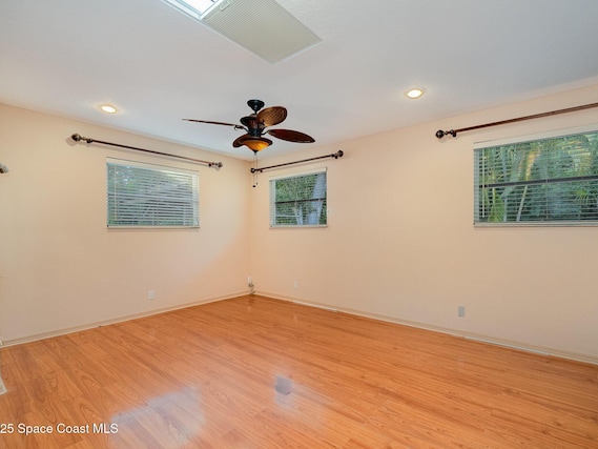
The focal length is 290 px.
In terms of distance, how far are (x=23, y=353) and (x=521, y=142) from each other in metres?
5.60

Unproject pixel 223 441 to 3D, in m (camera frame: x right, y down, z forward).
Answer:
(-0.44, 1.28, 1.71)

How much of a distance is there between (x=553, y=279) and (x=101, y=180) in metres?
5.41

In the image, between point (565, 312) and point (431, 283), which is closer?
point (565, 312)

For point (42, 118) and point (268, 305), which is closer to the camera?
point (42, 118)

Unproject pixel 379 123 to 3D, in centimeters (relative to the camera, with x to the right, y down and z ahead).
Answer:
(107, -132, 369)

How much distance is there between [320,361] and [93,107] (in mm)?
3688

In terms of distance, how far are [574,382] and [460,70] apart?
2.76m

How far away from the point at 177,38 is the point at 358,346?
321 centimetres

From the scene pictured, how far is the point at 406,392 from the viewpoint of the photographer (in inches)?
85.0

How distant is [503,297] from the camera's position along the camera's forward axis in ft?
9.87

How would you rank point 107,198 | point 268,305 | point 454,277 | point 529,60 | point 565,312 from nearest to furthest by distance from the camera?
point 529,60
point 565,312
point 454,277
point 107,198
point 268,305

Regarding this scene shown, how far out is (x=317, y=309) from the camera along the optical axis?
456cm

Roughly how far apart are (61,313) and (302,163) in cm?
386

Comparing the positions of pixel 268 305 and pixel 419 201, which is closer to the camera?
pixel 419 201

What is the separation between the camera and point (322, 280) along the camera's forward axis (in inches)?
182

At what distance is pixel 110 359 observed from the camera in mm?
2840

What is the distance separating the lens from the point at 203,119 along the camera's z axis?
3.58 metres

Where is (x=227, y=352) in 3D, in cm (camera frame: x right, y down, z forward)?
(-73, 132, 297)

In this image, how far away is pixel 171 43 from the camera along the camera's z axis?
2.14m

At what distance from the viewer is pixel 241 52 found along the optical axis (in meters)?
2.22

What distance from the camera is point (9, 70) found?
2.58 metres

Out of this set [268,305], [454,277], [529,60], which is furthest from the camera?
[268,305]
